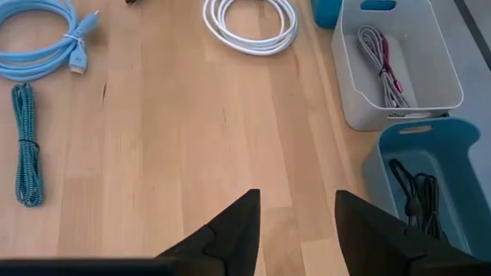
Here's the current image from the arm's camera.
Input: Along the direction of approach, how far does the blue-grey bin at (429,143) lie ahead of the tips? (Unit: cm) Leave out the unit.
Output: 27.4
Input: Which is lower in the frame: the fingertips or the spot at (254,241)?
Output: the spot at (254,241)
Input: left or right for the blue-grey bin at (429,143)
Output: right
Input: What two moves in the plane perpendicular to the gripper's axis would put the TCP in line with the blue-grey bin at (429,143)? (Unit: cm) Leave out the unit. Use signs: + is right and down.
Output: 20.5, 6.8
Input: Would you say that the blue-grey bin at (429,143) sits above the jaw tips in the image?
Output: yes
